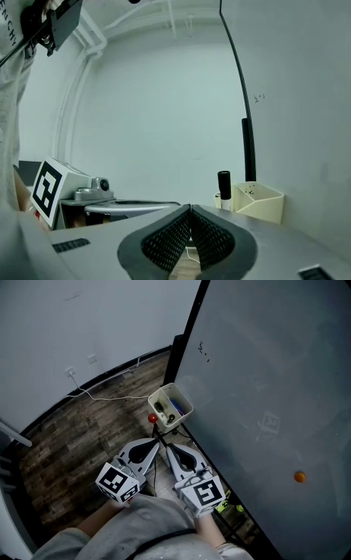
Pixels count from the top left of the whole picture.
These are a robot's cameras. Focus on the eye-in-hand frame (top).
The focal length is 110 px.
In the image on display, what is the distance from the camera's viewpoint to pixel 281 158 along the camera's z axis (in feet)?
0.460

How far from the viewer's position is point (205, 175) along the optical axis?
1285 millimetres

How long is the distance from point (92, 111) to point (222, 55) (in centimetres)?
249.4

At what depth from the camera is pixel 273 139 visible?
0.534ft

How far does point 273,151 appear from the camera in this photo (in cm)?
16.5

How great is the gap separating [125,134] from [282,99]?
1701 mm

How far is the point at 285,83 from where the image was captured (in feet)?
0.384

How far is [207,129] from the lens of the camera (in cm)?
139.9

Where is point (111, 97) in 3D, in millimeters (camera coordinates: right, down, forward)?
(-1102, -724, 1811)

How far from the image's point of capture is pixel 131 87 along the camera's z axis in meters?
1.774

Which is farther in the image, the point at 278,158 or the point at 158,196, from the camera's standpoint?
the point at 158,196

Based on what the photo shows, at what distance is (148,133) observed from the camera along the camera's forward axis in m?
1.526

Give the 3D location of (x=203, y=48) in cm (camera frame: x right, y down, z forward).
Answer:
(46.4, -168.0, 176.3)

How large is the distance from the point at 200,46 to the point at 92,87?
7.210 ft

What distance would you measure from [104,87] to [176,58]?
1.407 metres

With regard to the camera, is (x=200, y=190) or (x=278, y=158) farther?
(x=200, y=190)
